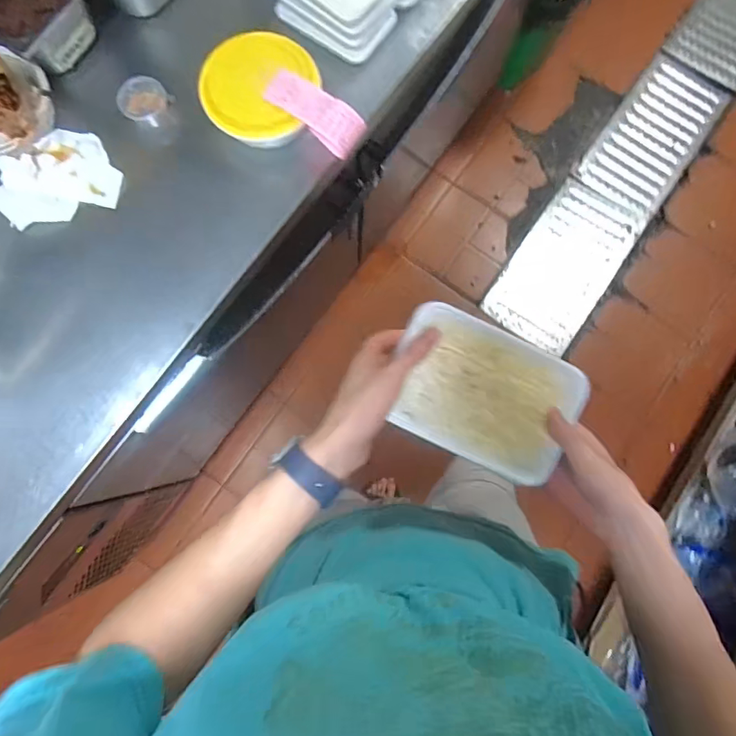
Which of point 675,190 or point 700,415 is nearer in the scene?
point 700,415

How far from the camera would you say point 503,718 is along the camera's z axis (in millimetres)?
275

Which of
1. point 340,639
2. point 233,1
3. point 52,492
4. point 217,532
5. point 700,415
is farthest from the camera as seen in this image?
point 700,415

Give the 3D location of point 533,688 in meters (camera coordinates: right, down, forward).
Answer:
(0.099, 0.192, 0.299)

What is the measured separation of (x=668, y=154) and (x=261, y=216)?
1.502 metres

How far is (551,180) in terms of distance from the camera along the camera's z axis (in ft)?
5.389

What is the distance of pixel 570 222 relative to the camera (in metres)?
1.585

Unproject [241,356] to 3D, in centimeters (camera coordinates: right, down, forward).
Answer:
(-34.9, -3.3, 133.2)

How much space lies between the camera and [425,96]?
87.6 cm

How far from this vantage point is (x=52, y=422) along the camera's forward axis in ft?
2.303

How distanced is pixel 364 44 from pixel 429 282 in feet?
2.855

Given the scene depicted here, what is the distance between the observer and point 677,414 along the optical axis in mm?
1440

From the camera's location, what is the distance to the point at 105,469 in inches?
28.60

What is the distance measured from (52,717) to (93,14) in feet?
3.049

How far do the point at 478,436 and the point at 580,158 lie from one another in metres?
1.546

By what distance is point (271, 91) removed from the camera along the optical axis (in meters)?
0.681

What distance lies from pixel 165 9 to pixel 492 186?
1143mm

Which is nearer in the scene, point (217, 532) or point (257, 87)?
point (217, 532)

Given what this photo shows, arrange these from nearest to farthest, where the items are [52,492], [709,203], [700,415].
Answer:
[52,492] < [700,415] < [709,203]

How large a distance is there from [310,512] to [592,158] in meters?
1.687

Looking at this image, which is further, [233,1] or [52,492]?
[233,1]

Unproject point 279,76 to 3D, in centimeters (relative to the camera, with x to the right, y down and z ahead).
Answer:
(-12.7, -41.4, 67.8)

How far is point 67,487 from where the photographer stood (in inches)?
26.31
